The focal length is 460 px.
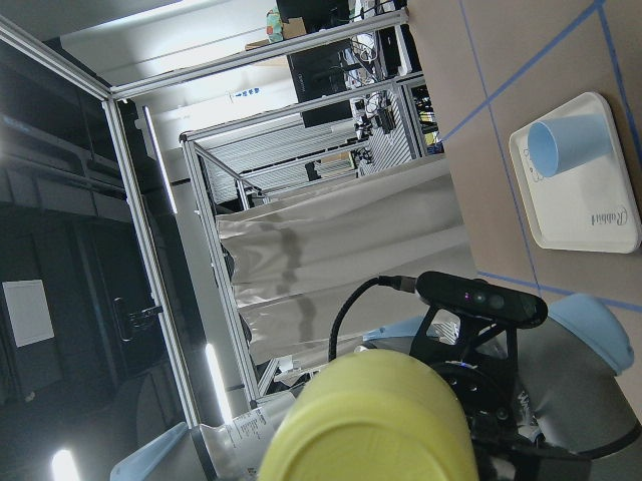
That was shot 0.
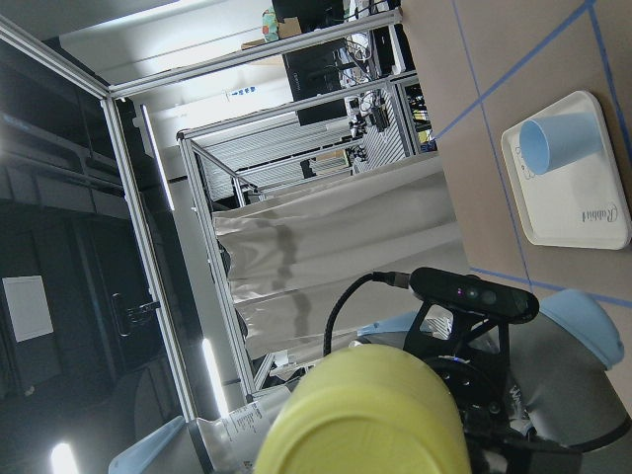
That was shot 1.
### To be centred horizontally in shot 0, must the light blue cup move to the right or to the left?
Left.

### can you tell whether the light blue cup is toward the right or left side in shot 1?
Right.

